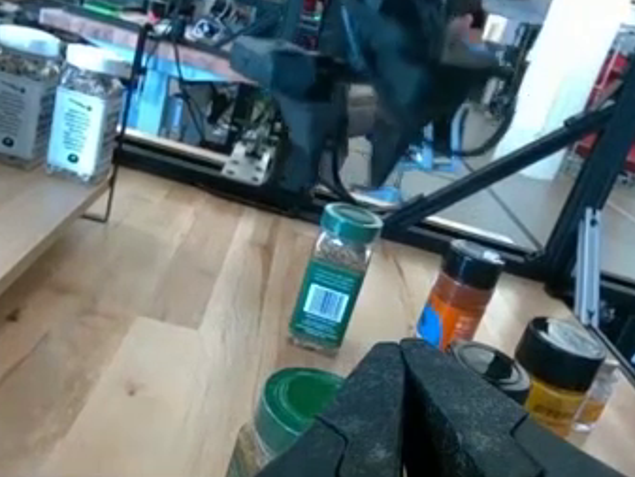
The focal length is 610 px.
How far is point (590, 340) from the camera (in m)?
0.357
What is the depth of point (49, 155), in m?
0.509
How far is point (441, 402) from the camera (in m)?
0.078
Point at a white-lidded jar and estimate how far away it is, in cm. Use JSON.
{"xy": [89, 106], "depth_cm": 49.3}
